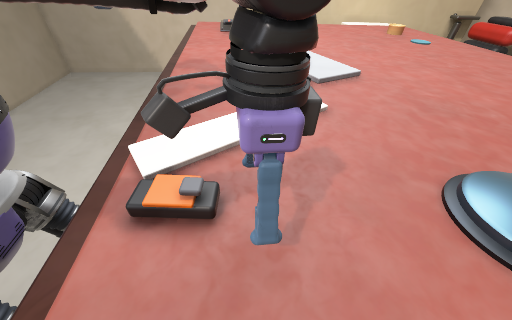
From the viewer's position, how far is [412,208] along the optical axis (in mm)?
361

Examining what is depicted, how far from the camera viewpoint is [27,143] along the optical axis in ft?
6.009

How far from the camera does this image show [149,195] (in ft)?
1.030

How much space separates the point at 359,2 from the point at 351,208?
338.0cm

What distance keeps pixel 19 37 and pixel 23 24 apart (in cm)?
18.5

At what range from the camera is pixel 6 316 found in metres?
0.550

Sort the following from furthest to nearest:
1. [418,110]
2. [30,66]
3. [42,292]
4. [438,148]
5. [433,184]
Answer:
[30,66] → [418,110] → [438,148] → [433,184] → [42,292]

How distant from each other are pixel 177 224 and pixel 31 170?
1979mm

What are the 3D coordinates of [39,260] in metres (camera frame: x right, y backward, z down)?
(-1.094, -1.102, 0.508)

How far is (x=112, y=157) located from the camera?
1.547ft

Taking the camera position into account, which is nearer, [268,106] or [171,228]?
[268,106]

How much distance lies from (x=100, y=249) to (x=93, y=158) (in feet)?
5.865

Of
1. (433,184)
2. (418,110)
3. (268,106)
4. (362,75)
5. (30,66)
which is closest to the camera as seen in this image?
(268,106)

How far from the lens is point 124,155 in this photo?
0.478 m

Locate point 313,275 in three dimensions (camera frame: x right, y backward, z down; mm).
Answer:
(72, -273, 145)

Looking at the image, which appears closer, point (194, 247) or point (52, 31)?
point (194, 247)

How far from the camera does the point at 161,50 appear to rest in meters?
3.093

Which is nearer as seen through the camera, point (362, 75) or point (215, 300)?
point (215, 300)

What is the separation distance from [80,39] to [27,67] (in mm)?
753

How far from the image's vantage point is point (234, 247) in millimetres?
298

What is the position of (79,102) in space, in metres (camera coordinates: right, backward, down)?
(-1.966, -2.431, -0.641)

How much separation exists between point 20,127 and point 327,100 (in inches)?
107.94

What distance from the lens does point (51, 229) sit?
82.4cm
